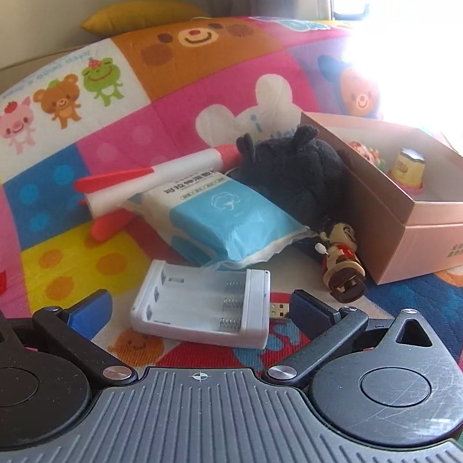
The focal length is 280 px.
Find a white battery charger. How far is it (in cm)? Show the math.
Location: (202, 306)
Opposite edges: (135, 298), (270, 311)
Size in pixels = sqrt((270 - 135)^2 + (311 - 298)^2) = 136 px
True size ≈ 7.5 cm
Depth = focal length * true size / size in pixels = 280 * 7.5 / 136 = 15.4 cm
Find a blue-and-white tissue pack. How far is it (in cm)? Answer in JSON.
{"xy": [221, 216], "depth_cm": 17.0}
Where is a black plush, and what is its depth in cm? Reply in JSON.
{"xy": [296, 168], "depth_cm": 18.7}
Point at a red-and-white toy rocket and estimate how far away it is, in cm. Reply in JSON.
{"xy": [157, 175], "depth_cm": 24.2}
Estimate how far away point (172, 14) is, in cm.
68.4
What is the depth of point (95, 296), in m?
0.12
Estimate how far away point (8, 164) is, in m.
0.25
